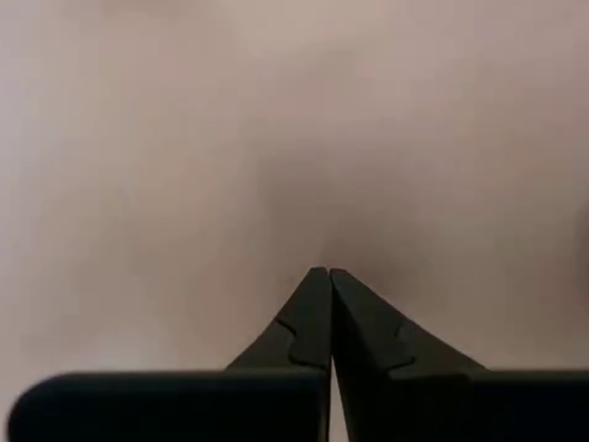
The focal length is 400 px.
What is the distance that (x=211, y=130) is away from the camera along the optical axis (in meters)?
0.109

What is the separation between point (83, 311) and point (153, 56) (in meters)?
0.077

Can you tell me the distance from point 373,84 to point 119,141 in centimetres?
7.1

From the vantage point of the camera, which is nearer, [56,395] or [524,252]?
[56,395]

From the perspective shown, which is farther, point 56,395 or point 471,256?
point 471,256

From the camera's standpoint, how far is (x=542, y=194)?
0.099 metres

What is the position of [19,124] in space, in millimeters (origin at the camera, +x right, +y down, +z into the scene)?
(-81, -28, 117)

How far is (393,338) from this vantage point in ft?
0.221

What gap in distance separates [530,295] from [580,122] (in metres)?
0.044

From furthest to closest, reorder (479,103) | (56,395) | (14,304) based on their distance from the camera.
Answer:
(14,304), (479,103), (56,395)

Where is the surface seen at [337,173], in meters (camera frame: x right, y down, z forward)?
(0.011, -0.012, 0.105)

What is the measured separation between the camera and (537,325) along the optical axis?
10.2 centimetres

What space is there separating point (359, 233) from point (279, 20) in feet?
0.194

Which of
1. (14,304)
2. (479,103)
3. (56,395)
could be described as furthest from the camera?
(14,304)

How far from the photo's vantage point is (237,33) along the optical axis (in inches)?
4.14

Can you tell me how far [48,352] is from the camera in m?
0.123

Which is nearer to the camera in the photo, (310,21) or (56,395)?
(56,395)

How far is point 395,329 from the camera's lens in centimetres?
7.1

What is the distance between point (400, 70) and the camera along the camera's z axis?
100 mm

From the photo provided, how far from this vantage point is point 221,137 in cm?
10.8

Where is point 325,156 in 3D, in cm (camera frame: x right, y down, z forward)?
(0.8, -1.7, 10.5)
